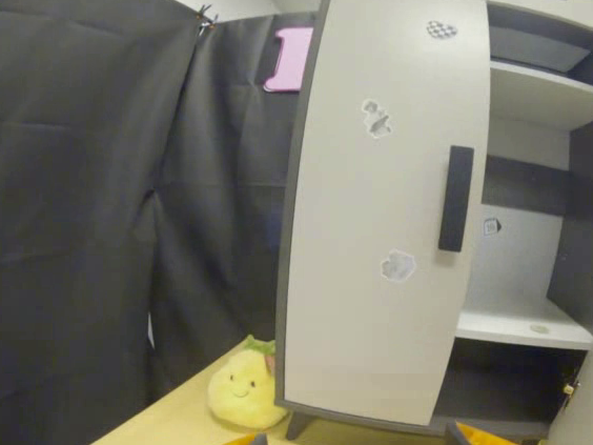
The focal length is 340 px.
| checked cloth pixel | not found |
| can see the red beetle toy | N |
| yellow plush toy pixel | (245,389) |
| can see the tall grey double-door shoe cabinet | Y |
